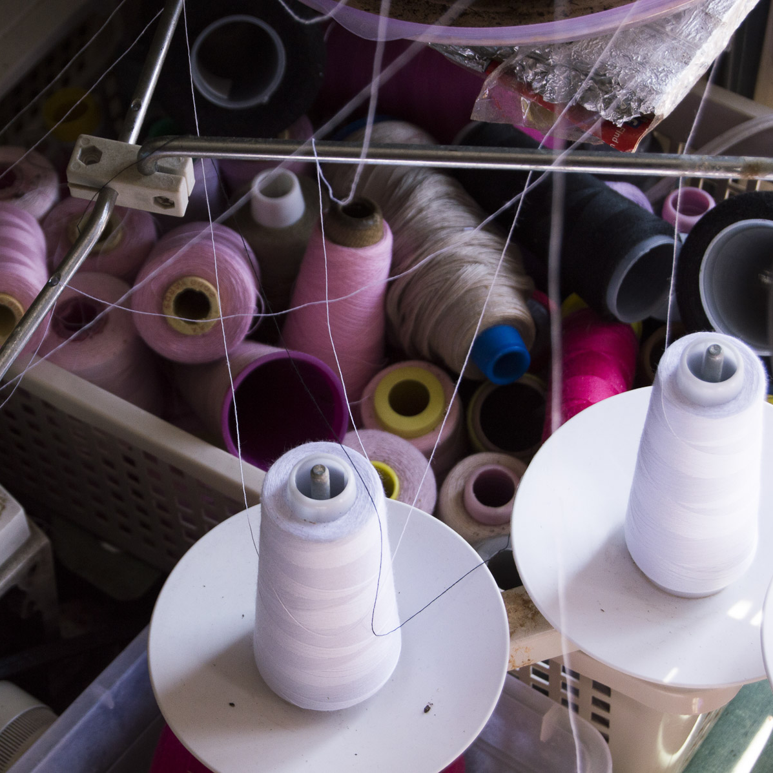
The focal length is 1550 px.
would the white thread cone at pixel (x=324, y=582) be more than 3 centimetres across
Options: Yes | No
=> Yes
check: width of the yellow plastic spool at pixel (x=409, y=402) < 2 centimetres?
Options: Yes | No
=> No
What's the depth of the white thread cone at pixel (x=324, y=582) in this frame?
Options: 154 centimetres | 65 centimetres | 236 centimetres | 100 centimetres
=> 65 centimetres
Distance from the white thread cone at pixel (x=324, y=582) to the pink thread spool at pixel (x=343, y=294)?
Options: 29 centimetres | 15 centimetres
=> 29 centimetres
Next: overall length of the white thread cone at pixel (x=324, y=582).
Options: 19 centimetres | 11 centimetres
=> 11 centimetres
